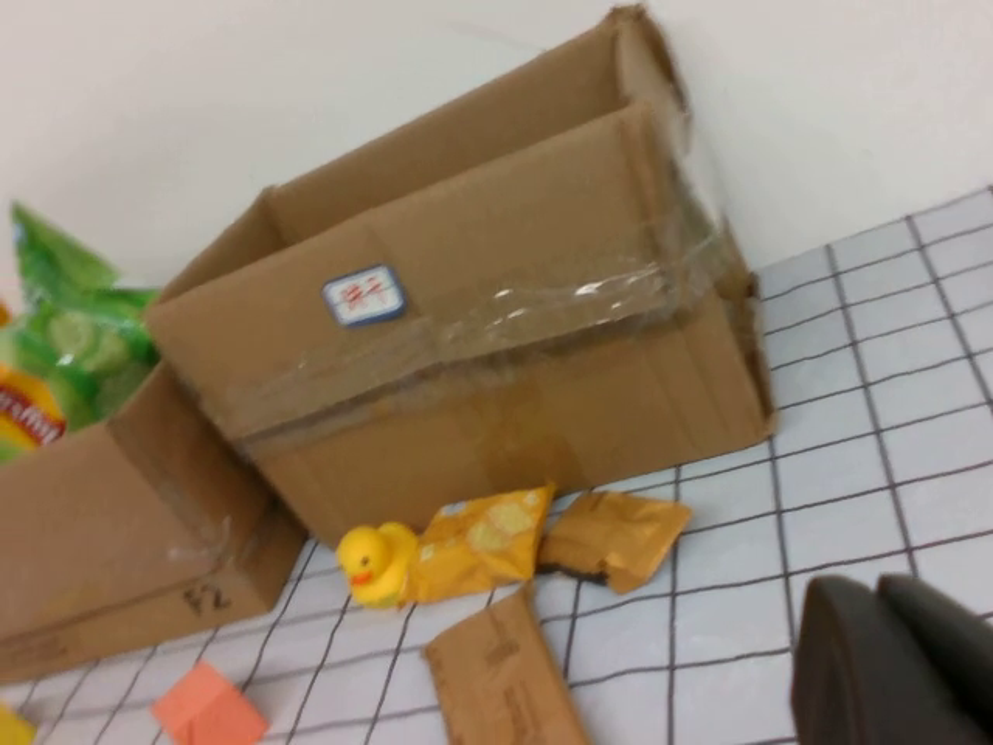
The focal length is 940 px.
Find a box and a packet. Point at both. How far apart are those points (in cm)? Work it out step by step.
Box: at (498, 301), depth ≈ 41.5 cm
Packet: at (612, 539), depth ≈ 41.5 cm
Gap in the image plane ≈ 11.6 cm
Depth gap = 41.5 - 41.5 = 0.0 cm
Total distance = √(gap in the image plane² + depth gap²) = √(11.6² + 0.0²) = 11.6 cm
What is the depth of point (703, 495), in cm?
44.6
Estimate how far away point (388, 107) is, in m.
0.588
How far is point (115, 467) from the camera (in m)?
0.485
